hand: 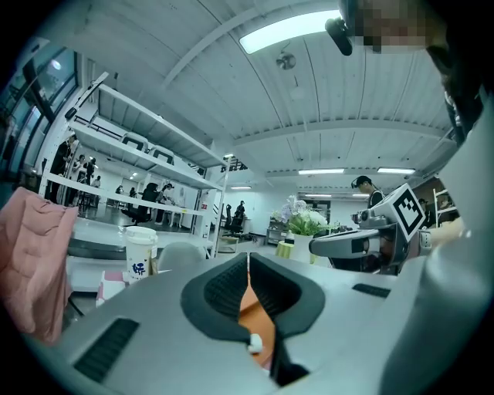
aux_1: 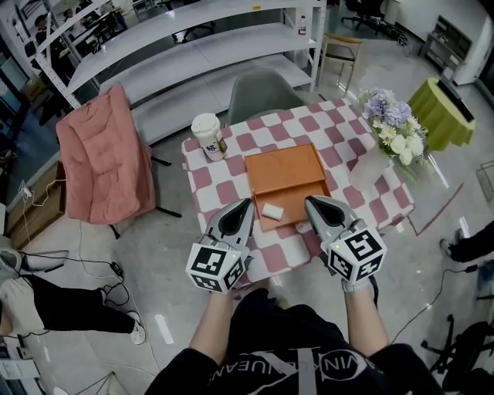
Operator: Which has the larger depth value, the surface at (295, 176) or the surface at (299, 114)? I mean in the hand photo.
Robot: surface at (295, 176)
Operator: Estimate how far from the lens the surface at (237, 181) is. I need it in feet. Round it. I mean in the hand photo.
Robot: 16
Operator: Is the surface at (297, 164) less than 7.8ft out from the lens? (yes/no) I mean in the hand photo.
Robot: No.
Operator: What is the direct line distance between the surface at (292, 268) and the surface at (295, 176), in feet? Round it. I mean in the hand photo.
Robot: 14
